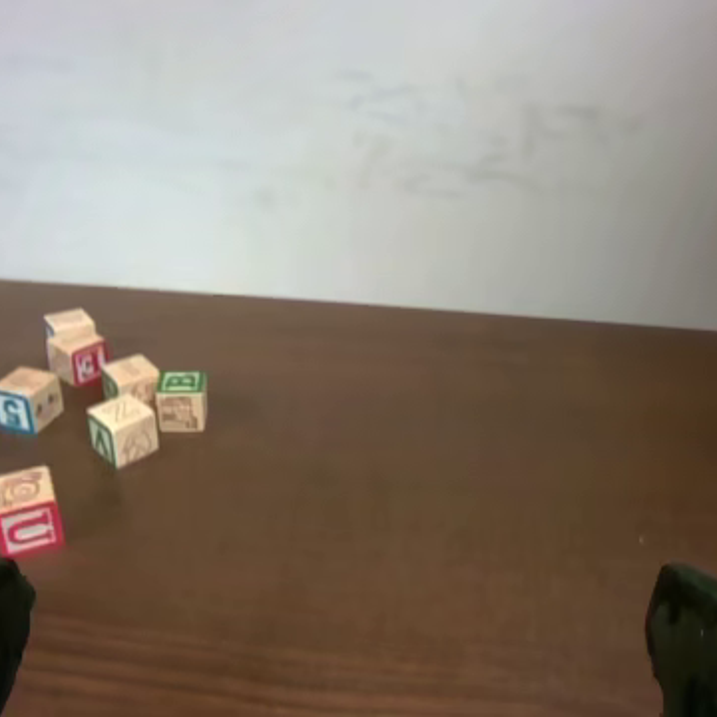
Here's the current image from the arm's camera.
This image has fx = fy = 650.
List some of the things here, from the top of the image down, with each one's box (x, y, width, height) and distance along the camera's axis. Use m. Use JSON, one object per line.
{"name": "wooden alphabet block", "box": [44, 309, 52, 30], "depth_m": 0.499}
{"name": "wooden alphabet block", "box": [48, 335, 62, 51], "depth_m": 0.471}
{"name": "wooden alphabet block", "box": [102, 355, 57, 51], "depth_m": 0.439}
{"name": "wooden alphabet block", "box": [155, 370, 52, 62], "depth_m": 0.423}
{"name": "wooden alphabet block", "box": [88, 394, 71, 74], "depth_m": 0.389}

